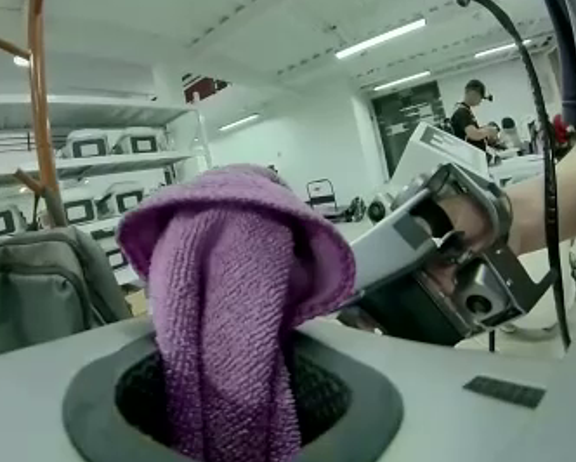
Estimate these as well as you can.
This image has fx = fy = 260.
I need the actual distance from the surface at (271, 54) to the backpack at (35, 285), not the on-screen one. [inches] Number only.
163.0
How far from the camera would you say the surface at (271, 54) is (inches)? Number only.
133.3
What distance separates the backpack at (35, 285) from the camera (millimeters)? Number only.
270
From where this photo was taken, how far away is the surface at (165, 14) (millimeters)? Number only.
1839
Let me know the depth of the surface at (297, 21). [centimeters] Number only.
263.2
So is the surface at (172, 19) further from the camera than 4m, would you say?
nope
